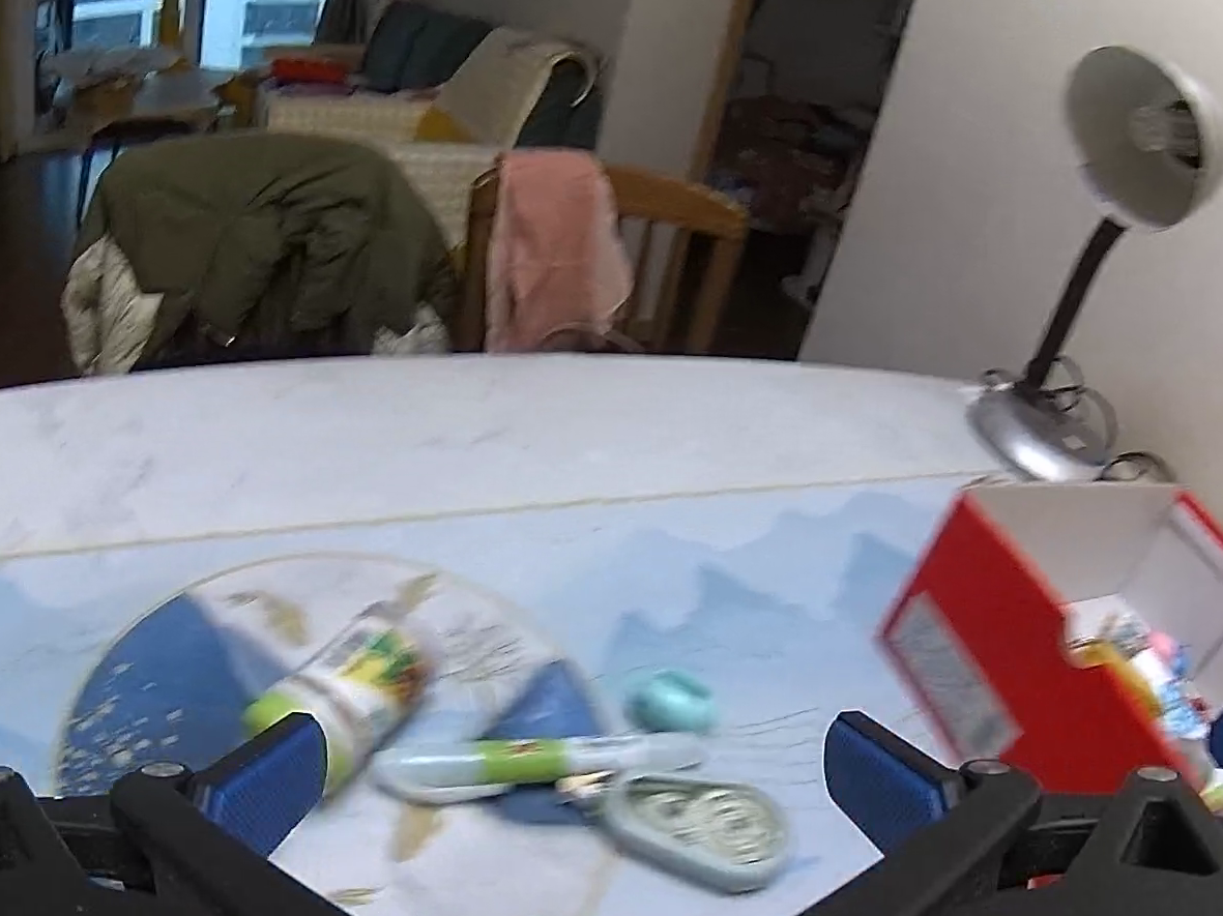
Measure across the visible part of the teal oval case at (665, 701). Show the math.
Physical size ≈ 4.1 cm
Endpoints: (624, 700), (714, 704)
Apparent size = √((714 - 624)² + (704 - 700)²) = 90 px
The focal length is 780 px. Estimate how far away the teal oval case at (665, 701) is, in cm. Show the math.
Distance = focal length × physical size / apparent size = 780 × 4.1 / 90 = 35.5 cm
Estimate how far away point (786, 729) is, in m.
0.36
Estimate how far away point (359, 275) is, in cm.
108.0
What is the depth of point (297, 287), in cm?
109.4
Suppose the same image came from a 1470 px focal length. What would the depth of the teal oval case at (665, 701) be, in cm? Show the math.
Distance = focal length × physical size / apparent size = 1470 × 4.1 / 90 = 67.0 cm
